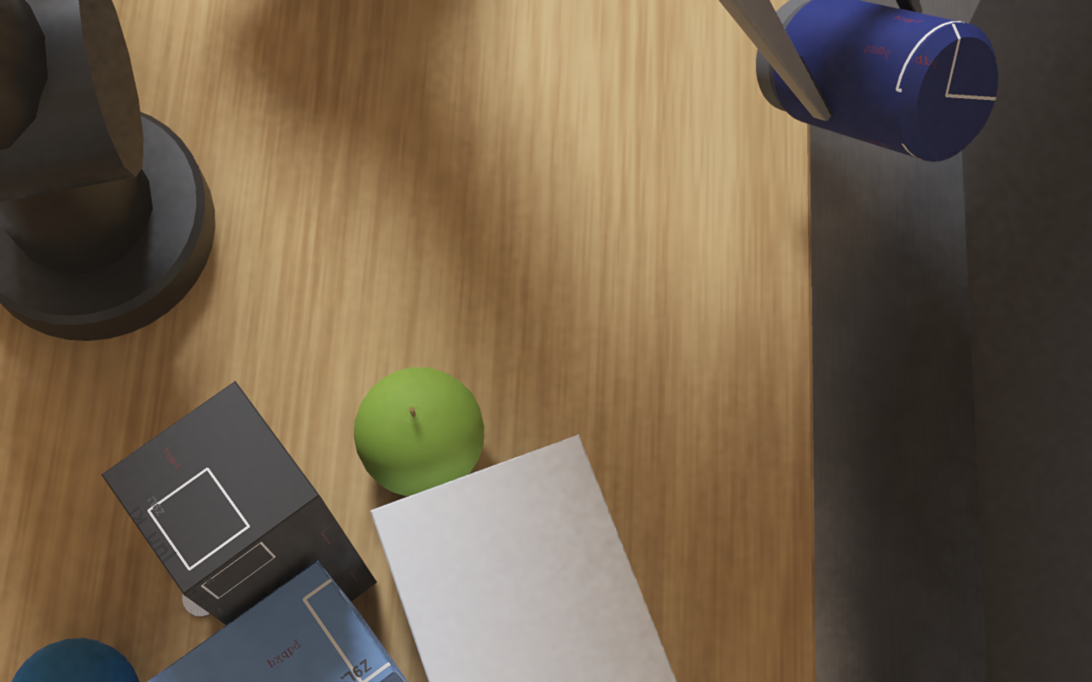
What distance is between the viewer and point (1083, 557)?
1304mm

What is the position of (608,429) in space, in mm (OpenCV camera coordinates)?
(35, 50, 838)

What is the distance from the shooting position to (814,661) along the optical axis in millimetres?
795

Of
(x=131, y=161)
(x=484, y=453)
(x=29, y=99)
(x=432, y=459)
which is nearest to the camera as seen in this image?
(x=29, y=99)

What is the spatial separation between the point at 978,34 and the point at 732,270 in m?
0.199

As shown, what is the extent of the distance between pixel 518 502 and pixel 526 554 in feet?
0.089

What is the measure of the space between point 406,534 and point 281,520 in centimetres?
14.6

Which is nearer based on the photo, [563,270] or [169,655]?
[169,655]

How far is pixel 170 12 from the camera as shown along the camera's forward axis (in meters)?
0.932

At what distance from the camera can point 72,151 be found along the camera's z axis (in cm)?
69.1

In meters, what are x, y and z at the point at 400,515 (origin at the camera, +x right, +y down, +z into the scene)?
(-0.074, 0.089, 0.760)

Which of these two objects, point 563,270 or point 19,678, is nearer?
point 19,678

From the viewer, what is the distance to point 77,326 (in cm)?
83.3

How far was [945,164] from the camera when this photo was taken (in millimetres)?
1795

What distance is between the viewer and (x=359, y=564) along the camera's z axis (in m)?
0.755

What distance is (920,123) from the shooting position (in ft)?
2.422

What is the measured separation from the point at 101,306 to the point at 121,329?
0.94 inches

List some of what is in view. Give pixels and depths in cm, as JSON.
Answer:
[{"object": "box", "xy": [231, 509], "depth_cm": 61.9}]
